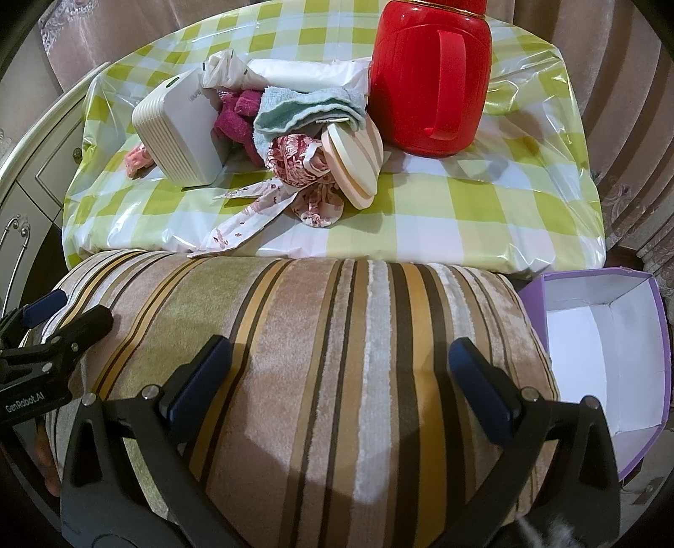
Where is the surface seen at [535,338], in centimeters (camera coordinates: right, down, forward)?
(11.3, 4.4, 11.5)

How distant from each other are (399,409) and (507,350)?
0.06 m

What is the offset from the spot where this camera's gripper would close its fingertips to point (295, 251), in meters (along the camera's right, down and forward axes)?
(-0.037, -0.046, 0.075)

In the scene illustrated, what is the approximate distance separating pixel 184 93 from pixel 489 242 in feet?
1.01

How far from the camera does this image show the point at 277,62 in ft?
0.66

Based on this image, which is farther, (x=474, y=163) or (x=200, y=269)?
(x=474, y=163)

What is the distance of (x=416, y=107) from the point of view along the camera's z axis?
0.683ft

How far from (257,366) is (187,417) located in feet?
0.13

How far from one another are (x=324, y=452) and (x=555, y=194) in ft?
1.13

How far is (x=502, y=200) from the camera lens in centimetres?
22.4

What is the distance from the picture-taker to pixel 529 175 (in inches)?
9.58

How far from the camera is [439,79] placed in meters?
0.16

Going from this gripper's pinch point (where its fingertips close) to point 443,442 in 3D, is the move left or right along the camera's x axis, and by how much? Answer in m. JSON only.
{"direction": "right", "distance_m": 0.035}

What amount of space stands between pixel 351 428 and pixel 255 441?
0.113ft

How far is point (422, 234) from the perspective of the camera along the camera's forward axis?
0.681 feet

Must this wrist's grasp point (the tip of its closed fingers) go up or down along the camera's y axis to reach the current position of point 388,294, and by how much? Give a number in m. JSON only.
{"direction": "up", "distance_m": 0.021}

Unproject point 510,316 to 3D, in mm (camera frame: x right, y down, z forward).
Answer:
(96, 31, 123)

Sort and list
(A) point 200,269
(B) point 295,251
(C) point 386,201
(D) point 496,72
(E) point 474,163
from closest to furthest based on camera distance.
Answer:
(A) point 200,269 < (B) point 295,251 < (C) point 386,201 < (E) point 474,163 < (D) point 496,72

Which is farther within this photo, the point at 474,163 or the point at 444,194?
the point at 474,163

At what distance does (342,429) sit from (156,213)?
281 millimetres

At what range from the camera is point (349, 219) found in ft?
0.71

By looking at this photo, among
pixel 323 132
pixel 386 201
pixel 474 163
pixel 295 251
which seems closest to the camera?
pixel 323 132

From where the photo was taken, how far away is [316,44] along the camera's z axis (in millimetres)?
391

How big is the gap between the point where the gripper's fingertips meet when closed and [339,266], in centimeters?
4.1

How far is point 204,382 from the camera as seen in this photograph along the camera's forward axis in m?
0.08

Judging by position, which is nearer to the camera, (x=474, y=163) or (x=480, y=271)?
(x=480, y=271)

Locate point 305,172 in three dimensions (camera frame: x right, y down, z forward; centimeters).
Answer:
(-2.3, -5.8, 15.9)
